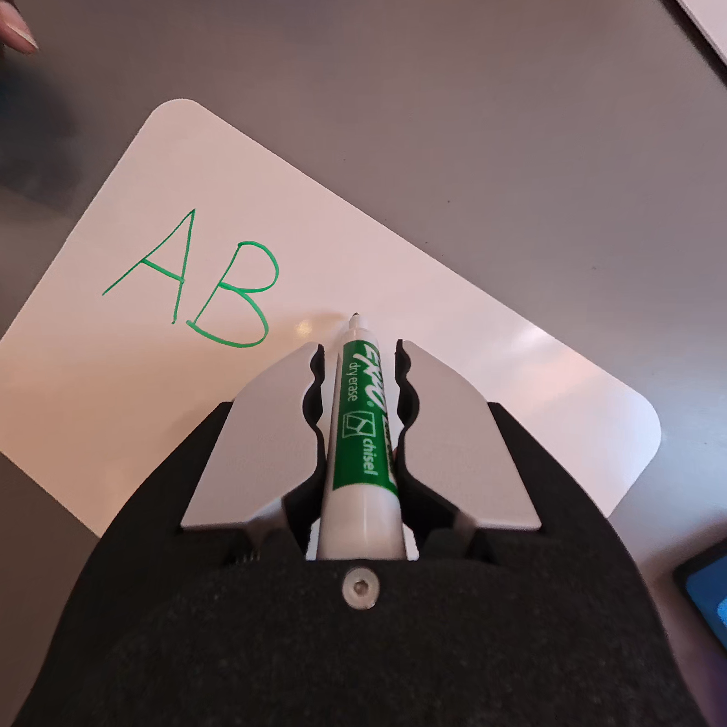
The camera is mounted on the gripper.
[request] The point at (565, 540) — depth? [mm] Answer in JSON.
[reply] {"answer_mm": 60}
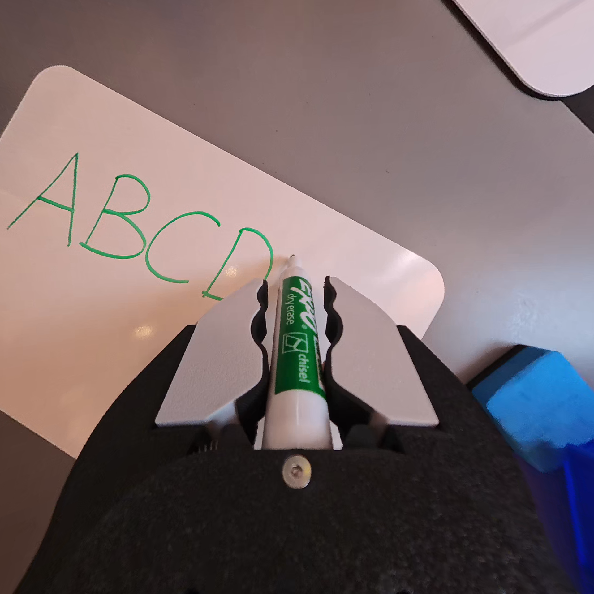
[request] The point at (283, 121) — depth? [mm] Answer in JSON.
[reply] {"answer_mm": 169}
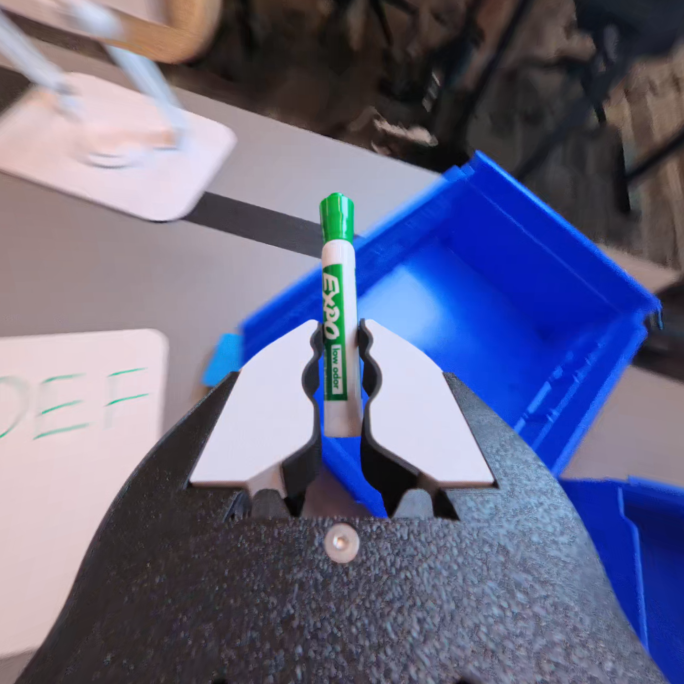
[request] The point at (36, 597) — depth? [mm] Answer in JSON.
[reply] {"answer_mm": 206}
